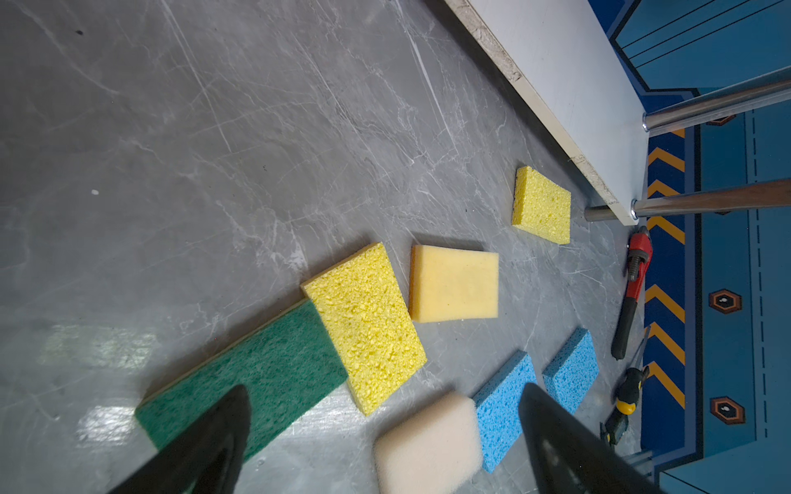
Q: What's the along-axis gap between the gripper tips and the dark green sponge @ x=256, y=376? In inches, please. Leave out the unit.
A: 2.6
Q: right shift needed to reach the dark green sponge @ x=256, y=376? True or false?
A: False
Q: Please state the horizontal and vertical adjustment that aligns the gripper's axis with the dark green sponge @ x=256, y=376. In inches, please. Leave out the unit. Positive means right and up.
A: [-3.5, -2.8]
